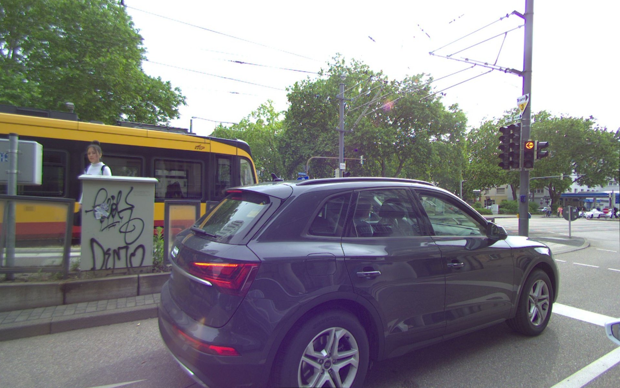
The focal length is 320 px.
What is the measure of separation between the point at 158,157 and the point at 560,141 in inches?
3095

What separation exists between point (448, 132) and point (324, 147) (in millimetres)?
20273

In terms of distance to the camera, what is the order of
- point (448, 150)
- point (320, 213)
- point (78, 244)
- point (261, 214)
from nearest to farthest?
point (261, 214), point (320, 213), point (78, 244), point (448, 150)

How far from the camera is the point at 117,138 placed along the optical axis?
9.09m

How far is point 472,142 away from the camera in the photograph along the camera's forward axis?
74.8 m

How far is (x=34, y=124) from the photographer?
8.15 m

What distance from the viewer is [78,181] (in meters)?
3.84

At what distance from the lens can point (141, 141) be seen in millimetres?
9387

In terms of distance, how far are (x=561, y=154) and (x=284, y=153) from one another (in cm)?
5161

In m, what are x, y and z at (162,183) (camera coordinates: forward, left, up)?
(9.64, 4.54, 0.36)

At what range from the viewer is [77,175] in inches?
154

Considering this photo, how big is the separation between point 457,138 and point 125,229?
43.1m

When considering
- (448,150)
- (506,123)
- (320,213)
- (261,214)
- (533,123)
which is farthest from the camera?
(533,123)

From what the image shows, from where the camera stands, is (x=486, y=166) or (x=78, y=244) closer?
(x=78, y=244)

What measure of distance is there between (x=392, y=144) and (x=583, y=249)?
96.6ft

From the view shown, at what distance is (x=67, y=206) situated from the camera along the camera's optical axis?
3828 millimetres

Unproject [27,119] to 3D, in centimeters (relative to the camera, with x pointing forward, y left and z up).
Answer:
(809, 725, 187)

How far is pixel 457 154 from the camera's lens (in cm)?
4481

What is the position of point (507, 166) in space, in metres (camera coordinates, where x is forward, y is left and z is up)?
(10.04, -6.17, 0.91)

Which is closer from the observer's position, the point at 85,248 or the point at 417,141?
the point at 85,248

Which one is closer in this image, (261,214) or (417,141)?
(261,214)

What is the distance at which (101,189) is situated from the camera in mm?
4048

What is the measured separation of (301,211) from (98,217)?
318 centimetres
